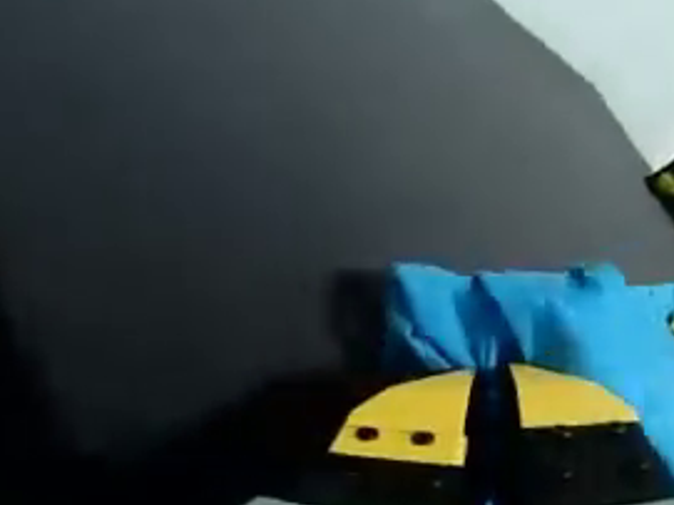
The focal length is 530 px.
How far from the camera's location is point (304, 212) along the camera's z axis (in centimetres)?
16.5

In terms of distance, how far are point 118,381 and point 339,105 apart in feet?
0.501

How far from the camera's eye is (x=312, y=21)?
242 millimetres

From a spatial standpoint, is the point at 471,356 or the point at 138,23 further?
the point at 138,23

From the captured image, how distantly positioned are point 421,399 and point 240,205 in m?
0.075

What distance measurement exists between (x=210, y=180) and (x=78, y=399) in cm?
7.5

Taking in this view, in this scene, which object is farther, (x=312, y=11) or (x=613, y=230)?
(x=613, y=230)

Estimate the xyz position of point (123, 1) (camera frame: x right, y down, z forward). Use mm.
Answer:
(-78, -78, 154)

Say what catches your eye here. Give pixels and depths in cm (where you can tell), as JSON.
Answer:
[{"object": "blue cloth", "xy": [565, 337]}, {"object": "black table", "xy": [43, 38], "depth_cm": 12.4}]

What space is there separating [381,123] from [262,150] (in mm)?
82

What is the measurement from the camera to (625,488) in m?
0.065

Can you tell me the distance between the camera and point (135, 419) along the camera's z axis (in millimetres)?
96

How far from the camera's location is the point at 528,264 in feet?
0.806

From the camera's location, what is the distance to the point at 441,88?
30.9cm

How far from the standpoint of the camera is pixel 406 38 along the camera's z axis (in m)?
0.320

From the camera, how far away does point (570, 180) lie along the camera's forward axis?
38.2 cm

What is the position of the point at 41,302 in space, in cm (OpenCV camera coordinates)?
(-6.1, 1.3, 9.5)

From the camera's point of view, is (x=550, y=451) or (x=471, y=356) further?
(x=471, y=356)
